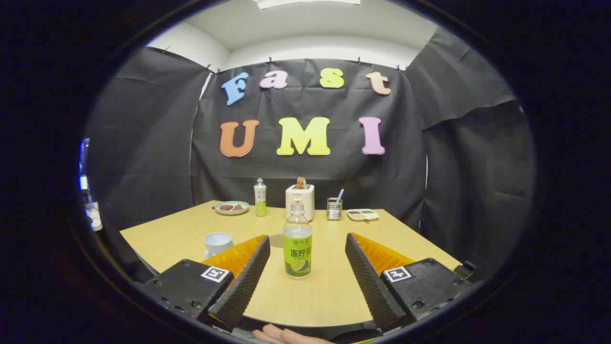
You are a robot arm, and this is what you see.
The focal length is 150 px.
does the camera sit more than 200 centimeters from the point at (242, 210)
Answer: no
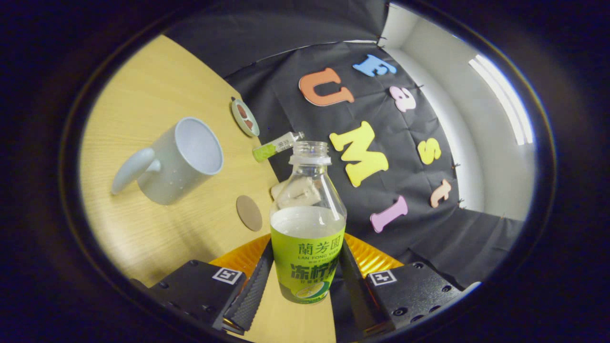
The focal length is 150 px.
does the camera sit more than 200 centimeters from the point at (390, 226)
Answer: no
